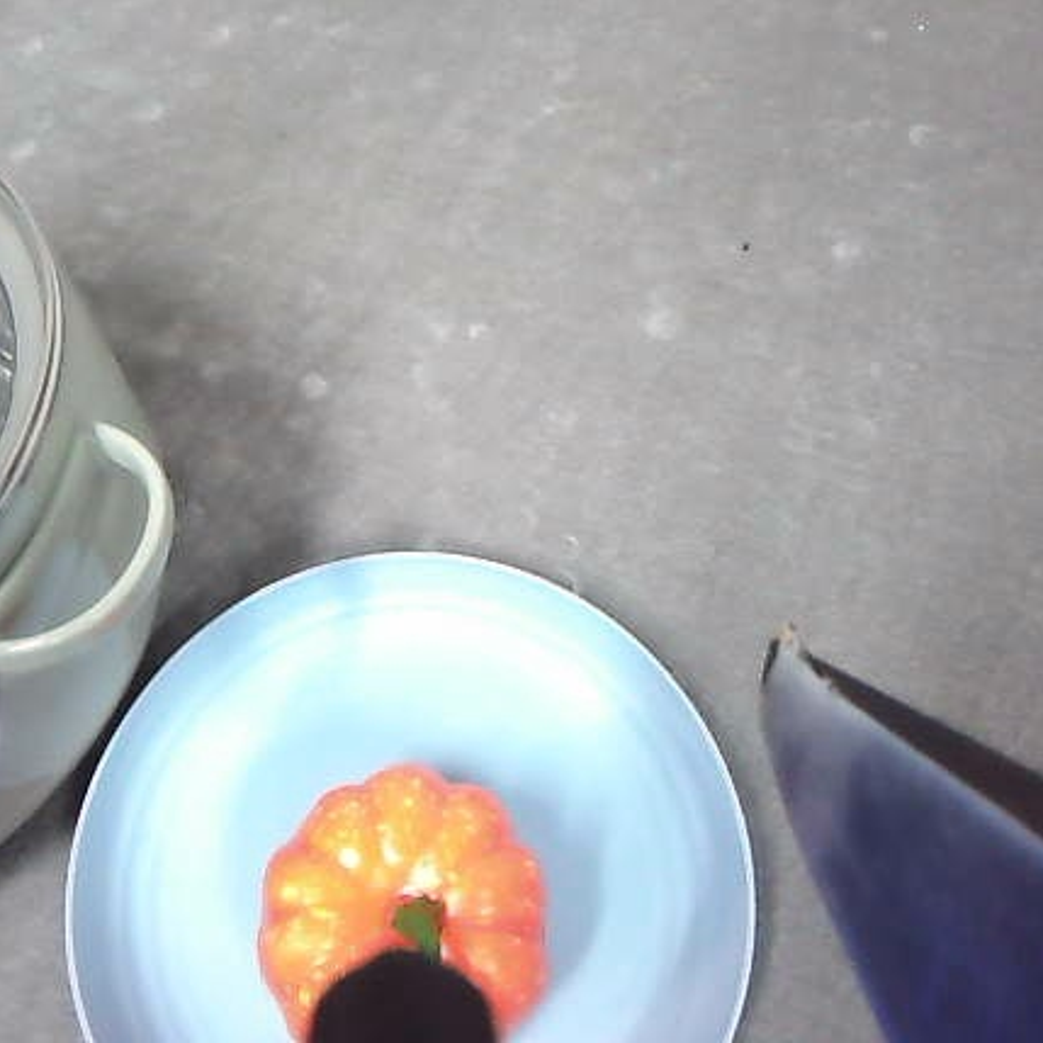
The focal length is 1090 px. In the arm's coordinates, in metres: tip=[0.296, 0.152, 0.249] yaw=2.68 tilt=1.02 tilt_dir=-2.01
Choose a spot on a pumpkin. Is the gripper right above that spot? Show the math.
Pumpkin: pixel (399, 898)
Where the gripper would land: (406, 975)
Gap right in the image ≈ -0.002 m
Gap up in the image ≈ 0.019 m
Image right, in the arm's axes = (cos(yaw), sin(yaw)) = (cos(2.68), sin(2.68)) = (-0.895, 0.445)
Image up, in the arm's axes = (-sin(yaw), cos(yaw)) = (-0.445, -0.895)
Move = gap right · image right + gap up · image up = -0.002 · (-0.895, 0.445) + 0.019 · (-0.445, -0.895) = (-0.007, -0.018) m
Target = tip + move = (0.296, 0.152) + (-0.007, -0.018) = (0.289, 0.134) m
Distance to move = √((-0.007)² + (-0.018)²) = 0.019 m
Lined up (within 0.02 m)? 0.019 < 0.02, so yes
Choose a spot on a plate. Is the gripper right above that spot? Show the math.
Plate: pixel (562, 706)
Where the gripper would land: (406, 975)
Gap right in the image ≈ 0.052 m
Gap up in the image ≈ 0.092 m
Image right, in the arm's axes = (cos(yaw), sin(yaw)) = (cos(2.68), sin(2.68)) = (-0.895, 0.445)
Image up, in the arm's axes = (-sin(yaw), cos(yaw)) = (-0.445, -0.895)
Move = gap right · image right + gap up · image up = 0.052 · (-0.895, 0.445) + 0.092 · (-0.445, -0.895) = (-0.087, -0.059) m
Target = tip + move = (0.296, 0.152) + (-0.087, -0.059) = (0.209, 0.093) m
Distance to move = √((-0.087)² + (-0.059)²) = 0.105 m
Lined up (within 0.02 m)? 0.105 ≥ 0.02, so no
